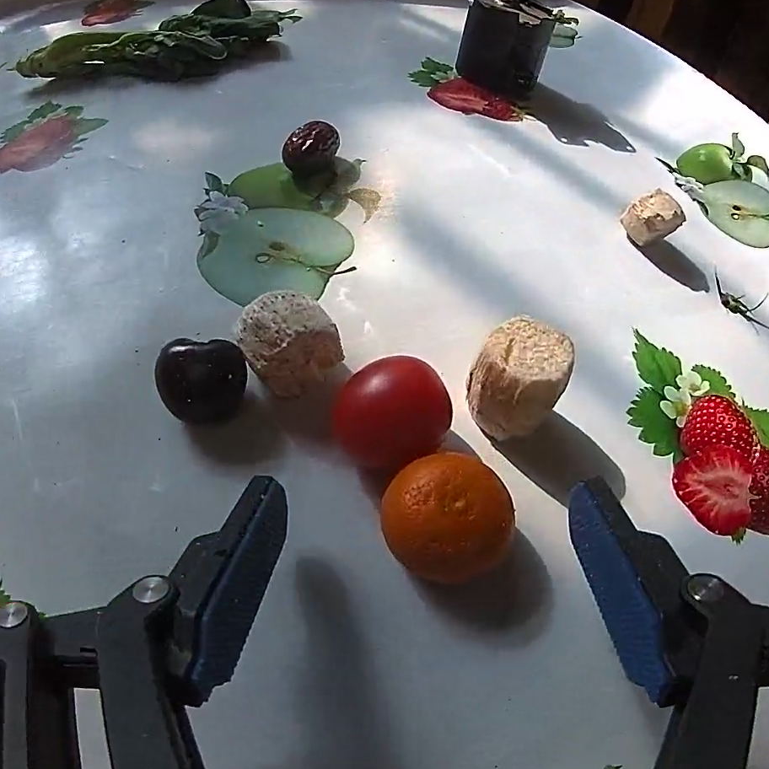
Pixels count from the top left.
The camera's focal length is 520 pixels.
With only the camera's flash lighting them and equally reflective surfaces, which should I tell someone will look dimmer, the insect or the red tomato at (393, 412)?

the insect

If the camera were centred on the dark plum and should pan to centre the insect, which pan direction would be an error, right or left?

left

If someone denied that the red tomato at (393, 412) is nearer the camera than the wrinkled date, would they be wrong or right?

wrong

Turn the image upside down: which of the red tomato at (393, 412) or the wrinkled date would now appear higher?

the red tomato

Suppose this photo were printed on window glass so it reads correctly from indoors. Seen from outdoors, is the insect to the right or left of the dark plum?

left

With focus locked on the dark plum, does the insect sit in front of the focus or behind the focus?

behind the focus

